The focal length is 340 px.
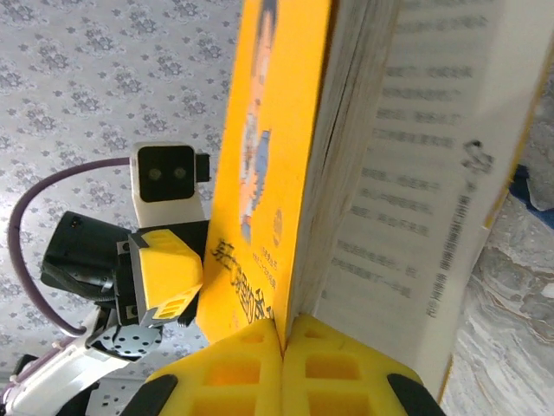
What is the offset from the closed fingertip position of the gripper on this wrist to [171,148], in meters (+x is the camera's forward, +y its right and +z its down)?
(0.152, -0.078, -0.079)

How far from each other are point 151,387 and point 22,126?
74.6 cm

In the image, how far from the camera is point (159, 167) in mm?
244

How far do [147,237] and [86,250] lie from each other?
0.11 metres

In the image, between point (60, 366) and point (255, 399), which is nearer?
point (255, 399)

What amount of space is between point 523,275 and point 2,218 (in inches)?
32.82

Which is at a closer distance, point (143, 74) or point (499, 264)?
point (499, 264)

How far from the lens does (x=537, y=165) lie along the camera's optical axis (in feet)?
1.02

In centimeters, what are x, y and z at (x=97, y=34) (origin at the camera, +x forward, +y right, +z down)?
(61.9, -33.4, -32.2)

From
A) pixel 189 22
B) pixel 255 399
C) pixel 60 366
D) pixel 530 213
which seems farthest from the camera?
pixel 189 22

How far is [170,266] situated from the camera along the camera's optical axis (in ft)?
0.60

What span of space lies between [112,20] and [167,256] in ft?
2.06

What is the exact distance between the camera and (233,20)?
2.210ft

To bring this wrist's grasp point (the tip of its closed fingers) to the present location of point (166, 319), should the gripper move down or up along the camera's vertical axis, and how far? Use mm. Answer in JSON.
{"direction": "down", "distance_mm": 34}

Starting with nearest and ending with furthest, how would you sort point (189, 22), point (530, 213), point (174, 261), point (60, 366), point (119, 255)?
point (174, 261) < point (119, 255) < point (530, 213) < point (60, 366) < point (189, 22)

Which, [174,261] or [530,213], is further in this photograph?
[530,213]

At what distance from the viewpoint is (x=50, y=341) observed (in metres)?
0.73

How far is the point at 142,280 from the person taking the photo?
7.24 inches

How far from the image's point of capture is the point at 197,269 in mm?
181

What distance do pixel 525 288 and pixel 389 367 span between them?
0.31m

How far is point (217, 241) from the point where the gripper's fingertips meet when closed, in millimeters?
82

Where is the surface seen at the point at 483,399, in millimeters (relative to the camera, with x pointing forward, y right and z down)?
(307, 188, 175)

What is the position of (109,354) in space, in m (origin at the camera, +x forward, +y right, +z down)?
(0.351, -0.177, 0.152)

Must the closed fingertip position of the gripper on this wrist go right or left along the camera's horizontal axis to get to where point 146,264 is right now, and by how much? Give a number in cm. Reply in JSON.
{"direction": "left", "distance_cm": 7.2}

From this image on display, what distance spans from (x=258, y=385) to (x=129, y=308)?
8.10 inches

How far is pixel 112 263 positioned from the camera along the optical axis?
290 mm

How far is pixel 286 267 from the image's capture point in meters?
0.09
